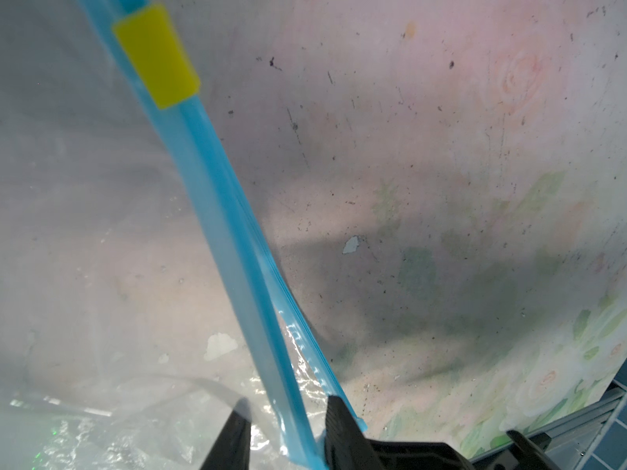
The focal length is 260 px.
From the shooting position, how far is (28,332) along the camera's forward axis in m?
0.108

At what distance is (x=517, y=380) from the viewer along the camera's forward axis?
0.330 meters

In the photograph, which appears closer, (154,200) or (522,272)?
(154,200)

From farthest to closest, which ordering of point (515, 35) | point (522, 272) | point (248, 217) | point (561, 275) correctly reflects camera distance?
point (561, 275) > point (522, 272) > point (515, 35) > point (248, 217)

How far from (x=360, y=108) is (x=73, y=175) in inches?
5.29

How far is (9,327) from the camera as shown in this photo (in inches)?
4.10

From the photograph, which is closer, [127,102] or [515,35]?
[127,102]

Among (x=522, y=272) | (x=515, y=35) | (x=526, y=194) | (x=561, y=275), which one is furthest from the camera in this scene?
(x=561, y=275)

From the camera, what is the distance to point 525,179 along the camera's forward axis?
0.708ft

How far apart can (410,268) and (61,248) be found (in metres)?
0.202

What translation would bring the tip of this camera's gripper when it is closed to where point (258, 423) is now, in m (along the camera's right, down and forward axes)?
(-0.030, 0.071, 0.092)

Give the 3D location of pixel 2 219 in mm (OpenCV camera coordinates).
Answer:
(-125, -7, 94)

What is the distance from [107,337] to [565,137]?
32.3 centimetres

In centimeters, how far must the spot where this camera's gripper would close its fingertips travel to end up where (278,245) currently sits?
7.9

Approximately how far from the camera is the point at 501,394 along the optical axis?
1.074 ft

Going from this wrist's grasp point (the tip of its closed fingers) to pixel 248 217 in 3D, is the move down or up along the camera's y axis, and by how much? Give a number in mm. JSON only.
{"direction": "up", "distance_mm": 66}

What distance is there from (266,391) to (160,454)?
0.079m

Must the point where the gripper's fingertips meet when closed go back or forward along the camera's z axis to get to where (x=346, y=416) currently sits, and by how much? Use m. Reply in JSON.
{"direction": "back", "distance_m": 0.017}

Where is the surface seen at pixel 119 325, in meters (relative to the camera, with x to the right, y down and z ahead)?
(-0.101, 0.043, 0.124)

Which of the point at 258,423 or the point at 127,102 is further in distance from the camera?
the point at 258,423

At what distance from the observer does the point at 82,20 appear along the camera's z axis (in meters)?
0.091

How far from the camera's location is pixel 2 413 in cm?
11.1

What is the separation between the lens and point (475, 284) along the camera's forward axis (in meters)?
0.234

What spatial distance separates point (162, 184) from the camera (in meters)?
0.115

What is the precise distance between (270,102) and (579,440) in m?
0.770

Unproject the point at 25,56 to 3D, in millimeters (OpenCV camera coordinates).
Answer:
(-100, -58, 87)

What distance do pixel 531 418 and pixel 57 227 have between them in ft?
1.861
